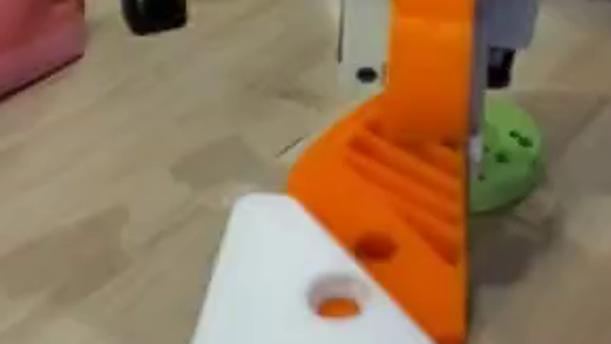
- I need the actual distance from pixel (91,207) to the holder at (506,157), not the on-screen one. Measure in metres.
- about 0.227 m
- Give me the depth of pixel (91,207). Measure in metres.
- about 0.447 m
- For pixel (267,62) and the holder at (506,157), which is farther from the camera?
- pixel (267,62)
